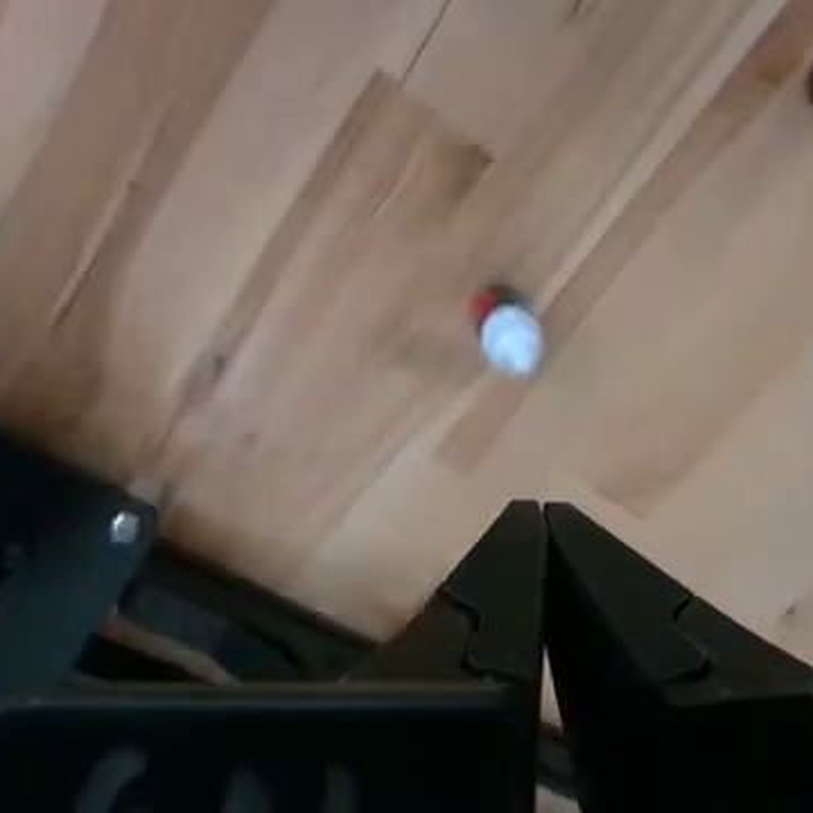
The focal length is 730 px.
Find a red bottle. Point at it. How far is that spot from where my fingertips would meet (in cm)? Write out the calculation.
Where the fingertips would meet: pixel (552, 541), depth: about 11.0 cm
Red bottle: pixel (506, 337), depth: about 21.6 cm
Ahead = object depth - fingertip depth = 21.6 - 11.0 = 10.6 cm
Right of the fingertips: about -0.4 cm
Down from the fingertips: about -4.2 cm
Distance = sqrt(ahead^2 + right^2 + down^2) = sqrt(10.6^2 + (-0.4)^2 + (-4.2)^2) = 11.4 cm
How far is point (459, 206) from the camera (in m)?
0.233
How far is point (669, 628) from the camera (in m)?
0.067
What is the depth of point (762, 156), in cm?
23.8
